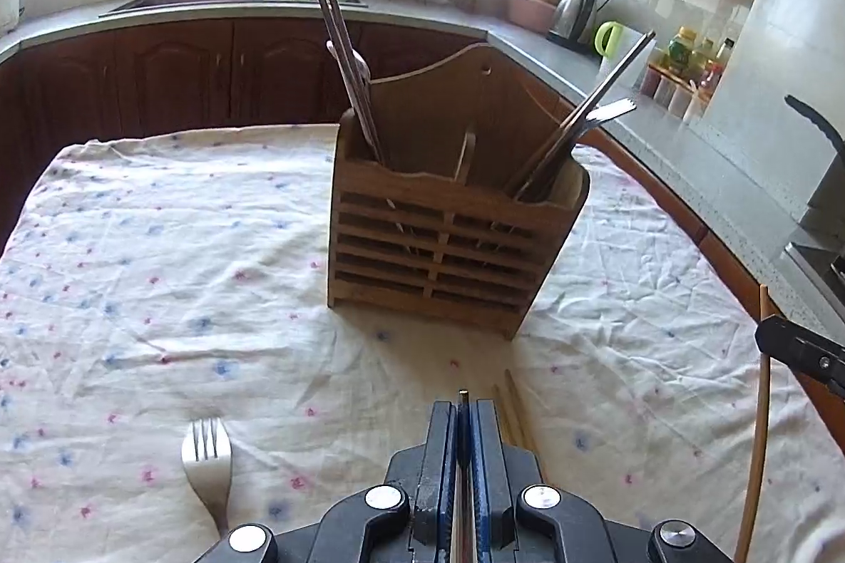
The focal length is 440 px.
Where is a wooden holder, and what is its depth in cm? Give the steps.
Position in the image: (426, 243)
Edge pixels: (334, 162), (581, 206)
Size in pixels = √((581 − 334)² + (206 − 162)²) = 251 px
Physical size ≈ 14.4 cm
Distance from the camera = focal length × physical size / size in pixels = 440 × 14.4 / 251 = 25.2 cm
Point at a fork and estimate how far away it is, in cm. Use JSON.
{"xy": [207, 442], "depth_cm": 20.2}
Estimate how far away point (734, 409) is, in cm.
33.1
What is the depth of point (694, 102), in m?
0.873
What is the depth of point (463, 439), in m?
0.113
